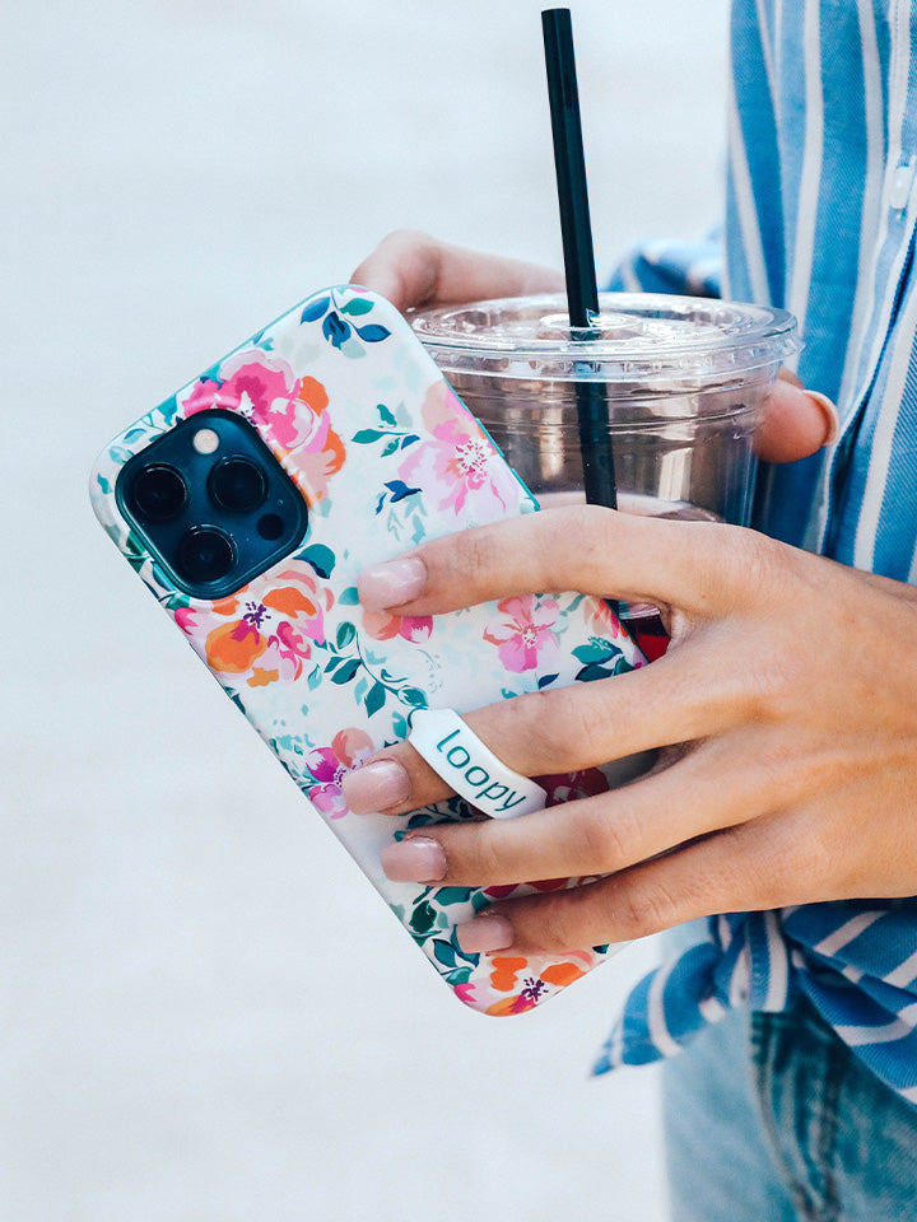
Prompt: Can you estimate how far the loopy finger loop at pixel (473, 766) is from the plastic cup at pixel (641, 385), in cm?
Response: Roughly 9.5 cm.

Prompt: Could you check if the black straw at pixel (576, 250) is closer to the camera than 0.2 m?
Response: No

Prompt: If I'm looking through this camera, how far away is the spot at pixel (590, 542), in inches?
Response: Its depth is about 13.7 in.

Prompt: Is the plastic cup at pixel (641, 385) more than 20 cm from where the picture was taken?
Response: Yes

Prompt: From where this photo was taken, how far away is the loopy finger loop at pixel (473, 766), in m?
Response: Maybe 0.369 m.

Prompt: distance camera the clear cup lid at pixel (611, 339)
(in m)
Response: Depth: 0.393 m.

